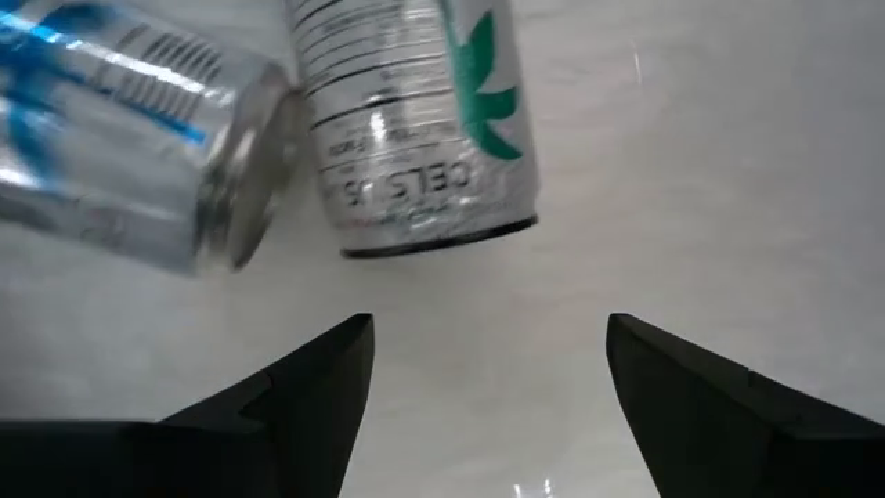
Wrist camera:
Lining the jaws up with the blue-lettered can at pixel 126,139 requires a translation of 0.07 m to the left and 0.05 m up.
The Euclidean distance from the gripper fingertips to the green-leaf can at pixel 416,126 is 0.05 m.
